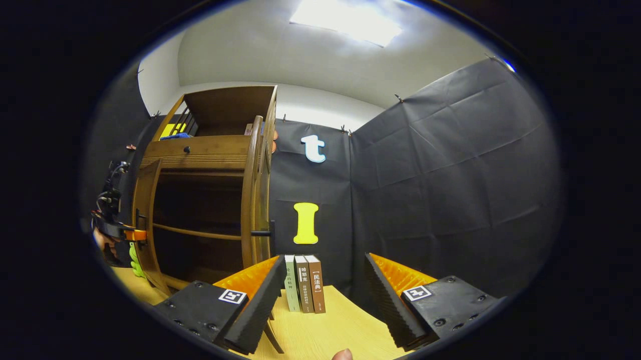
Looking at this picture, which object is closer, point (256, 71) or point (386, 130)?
point (386, 130)

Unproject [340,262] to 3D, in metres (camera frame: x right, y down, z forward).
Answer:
(0.143, 0.676, 1.083)

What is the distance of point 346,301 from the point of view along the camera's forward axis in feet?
1.820

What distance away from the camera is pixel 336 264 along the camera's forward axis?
1.066 m

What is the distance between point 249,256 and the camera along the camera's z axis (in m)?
0.170

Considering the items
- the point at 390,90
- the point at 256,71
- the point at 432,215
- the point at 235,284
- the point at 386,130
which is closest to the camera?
the point at 235,284

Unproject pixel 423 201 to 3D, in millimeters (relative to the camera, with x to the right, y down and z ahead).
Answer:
(526, 103, 709)

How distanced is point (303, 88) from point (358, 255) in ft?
8.637

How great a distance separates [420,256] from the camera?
0.635 meters

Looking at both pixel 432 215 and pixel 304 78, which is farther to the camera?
pixel 304 78

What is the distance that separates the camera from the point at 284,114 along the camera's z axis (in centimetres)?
140.9

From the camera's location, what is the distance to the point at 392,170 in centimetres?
95.4

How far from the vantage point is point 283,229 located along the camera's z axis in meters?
1.037

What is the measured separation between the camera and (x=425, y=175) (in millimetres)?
720

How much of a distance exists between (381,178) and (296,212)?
2.111 ft

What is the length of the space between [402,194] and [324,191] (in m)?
0.585

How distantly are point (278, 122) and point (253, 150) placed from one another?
128.0cm

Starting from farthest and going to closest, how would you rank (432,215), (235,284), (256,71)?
(256,71) → (432,215) → (235,284)

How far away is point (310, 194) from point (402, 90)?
2641mm

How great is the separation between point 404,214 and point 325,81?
8.009 ft

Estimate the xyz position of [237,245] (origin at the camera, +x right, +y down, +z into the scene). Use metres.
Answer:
(-0.462, 0.381, 0.732)

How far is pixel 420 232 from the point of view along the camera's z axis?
68.2 centimetres

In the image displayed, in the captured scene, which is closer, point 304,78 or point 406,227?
point 406,227
